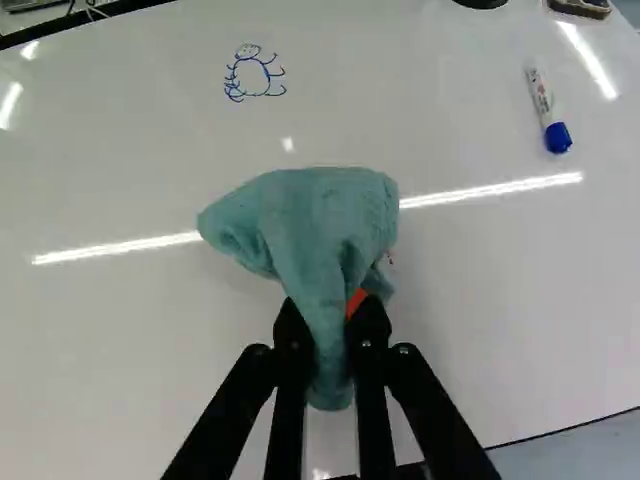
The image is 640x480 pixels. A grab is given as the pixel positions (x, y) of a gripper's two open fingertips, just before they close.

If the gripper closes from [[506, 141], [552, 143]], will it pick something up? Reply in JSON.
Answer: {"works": false, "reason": "finger_hits_object"}

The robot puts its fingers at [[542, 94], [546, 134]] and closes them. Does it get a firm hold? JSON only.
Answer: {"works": false, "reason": "too_narrow"}

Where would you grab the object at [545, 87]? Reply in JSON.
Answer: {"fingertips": [[526, 107], [559, 109]]}

